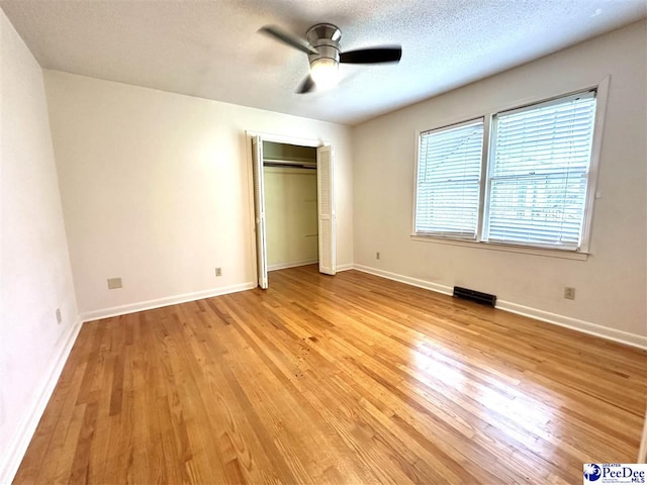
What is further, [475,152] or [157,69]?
[475,152]

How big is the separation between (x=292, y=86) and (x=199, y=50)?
1007 millimetres

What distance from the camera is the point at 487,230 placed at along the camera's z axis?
3107 mm

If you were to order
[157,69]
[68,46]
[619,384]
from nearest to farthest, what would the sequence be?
[619,384]
[68,46]
[157,69]

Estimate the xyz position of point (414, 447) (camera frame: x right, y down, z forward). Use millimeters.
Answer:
(447, 1000, 1341)

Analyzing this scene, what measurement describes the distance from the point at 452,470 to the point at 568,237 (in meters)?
2.36

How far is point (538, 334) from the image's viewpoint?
95.7 inches

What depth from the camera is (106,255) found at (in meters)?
2.94

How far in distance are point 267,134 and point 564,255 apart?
3640 millimetres

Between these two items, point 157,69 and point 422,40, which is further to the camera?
point 157,69

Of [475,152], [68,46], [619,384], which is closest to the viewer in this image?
[619,384]

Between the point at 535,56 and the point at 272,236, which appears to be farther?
the point at 272,236

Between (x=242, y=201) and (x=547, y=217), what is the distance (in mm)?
3464

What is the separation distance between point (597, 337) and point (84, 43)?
16.0 feet

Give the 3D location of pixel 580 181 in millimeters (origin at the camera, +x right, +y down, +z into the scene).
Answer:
(2266, -539, 2418)

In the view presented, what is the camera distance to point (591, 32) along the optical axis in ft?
7.12

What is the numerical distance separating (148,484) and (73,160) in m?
2.96

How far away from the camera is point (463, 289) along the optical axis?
3.35 meters

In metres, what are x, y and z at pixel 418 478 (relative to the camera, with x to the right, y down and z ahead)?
(0.41, 1.02, 1.19)

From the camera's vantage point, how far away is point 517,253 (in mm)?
2867

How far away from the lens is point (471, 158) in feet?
10.5

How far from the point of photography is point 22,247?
173cm

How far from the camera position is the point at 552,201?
2590mm
